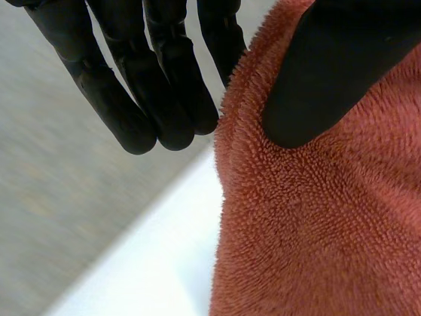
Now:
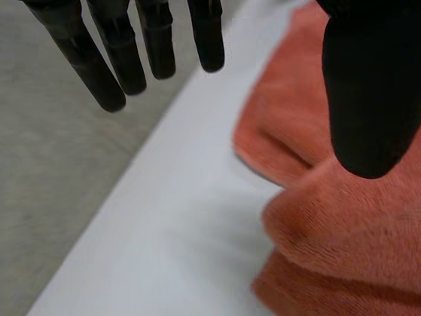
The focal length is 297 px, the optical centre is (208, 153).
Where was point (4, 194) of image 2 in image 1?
[89, 154]
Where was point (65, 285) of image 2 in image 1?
[125, 254]
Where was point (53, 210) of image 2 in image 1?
[127, 179]
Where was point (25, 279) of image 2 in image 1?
[91, 240]
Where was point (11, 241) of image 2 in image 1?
[86, 200]
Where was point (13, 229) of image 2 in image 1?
[89, 189]
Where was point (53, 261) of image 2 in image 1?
[117, 229]
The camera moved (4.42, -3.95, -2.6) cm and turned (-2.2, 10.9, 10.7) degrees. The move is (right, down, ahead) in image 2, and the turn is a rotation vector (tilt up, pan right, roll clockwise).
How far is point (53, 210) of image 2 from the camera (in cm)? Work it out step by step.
Same point in image 1: (127, 179)
Lens distortion: small
Without the rotation = (127, 179) rotated by (2.2, -10.9, -10.7) degrees = (69, 190)
Disparity in y = 190 - 210 = -20 px
Pixels from centre = 190 - 153 = 37 px
Depth = (focal length * move down - pixels from centre * move ahead) / disparity = (297 * (-3.95) - 37 * (-2.6)) / (-20) = (-1173.15 - (-96.2)) / (-20) = -1076.95 / (-20) = 53.8 cm
